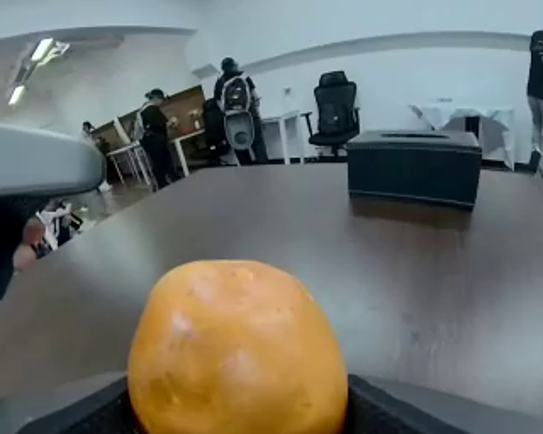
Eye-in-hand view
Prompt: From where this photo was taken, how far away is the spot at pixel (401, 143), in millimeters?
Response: 380 mm.

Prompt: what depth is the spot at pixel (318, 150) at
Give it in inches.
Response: 146.5 in.

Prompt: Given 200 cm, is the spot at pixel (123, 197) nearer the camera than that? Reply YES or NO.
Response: NO.

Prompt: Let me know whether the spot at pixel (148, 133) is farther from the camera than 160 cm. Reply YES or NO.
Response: YES.

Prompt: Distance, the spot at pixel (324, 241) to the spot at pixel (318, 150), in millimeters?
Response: 3573 mm.

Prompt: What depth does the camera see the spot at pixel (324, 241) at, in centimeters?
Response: 34.4 cm.

